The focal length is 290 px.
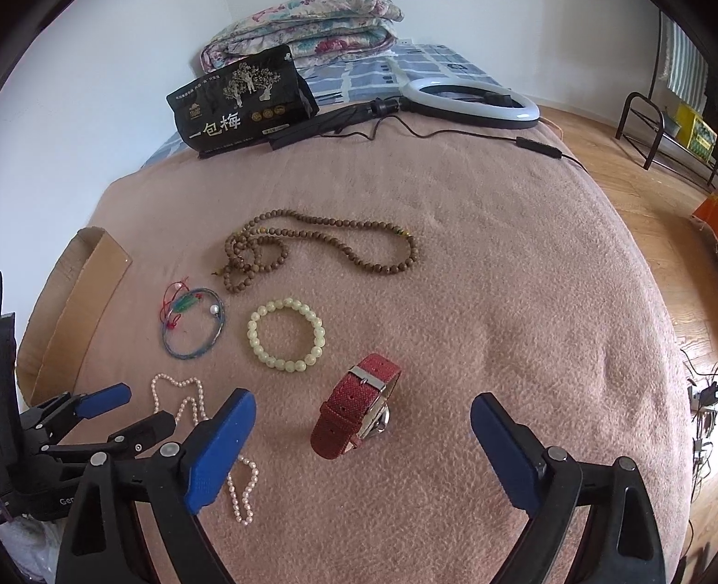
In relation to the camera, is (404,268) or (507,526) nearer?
(507,526)

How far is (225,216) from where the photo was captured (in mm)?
302

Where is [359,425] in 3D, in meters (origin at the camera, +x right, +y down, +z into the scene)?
(0.000, 0.065, 0.128)

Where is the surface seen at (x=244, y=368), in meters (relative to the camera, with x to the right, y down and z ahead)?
(-0.087, 0.057, 0.197)

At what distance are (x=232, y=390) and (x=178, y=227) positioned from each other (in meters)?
0.250

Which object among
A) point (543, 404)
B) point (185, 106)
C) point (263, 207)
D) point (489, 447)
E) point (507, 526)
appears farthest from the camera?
point (185, 106)

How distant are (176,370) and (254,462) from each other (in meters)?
0.109

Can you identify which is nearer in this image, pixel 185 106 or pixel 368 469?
pixel 368 469

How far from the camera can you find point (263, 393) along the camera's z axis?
18.5cm

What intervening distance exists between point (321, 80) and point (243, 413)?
833mm

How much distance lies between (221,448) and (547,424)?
0.625 ft

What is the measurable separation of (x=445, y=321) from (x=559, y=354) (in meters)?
0.094

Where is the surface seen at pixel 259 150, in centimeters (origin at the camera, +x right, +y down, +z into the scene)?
(-15.5, -22.2, 38.6)

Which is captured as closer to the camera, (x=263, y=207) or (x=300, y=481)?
(x=300, y=481)

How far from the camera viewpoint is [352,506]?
0.456ft

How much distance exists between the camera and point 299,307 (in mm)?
212

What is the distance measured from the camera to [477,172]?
28.2 centimetres

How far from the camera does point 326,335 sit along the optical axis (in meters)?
0.203

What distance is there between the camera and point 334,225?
0.253 metres

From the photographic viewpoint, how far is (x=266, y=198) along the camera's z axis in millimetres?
306

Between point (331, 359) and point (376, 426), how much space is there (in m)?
0.056

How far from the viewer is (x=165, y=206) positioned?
0.357 meters

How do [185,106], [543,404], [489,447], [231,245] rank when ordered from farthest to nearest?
[185,106], [231,245], [543,404], [489,447]
